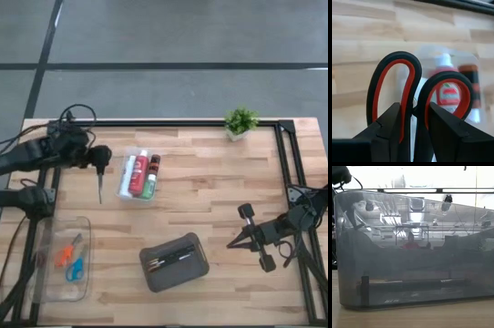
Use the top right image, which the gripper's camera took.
1. Would you say the red-handled scissors at 395,58 is less than 6 centimetres from the gripper's fingertips?
Yep
